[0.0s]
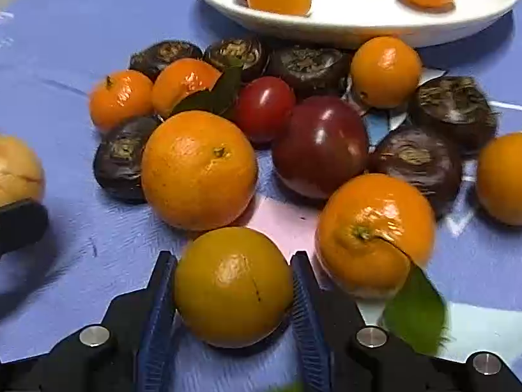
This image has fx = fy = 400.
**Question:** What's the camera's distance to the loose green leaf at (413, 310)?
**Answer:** approximately 10.5 centimeters

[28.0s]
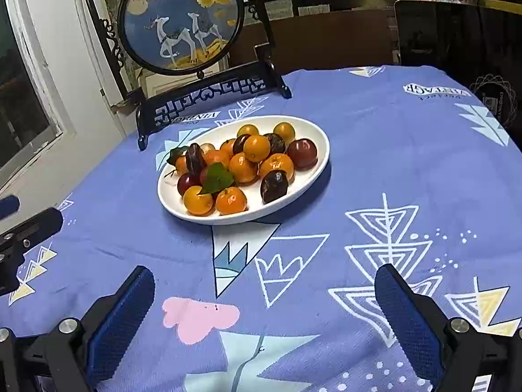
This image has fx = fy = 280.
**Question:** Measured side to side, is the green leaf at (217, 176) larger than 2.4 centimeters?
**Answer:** yes

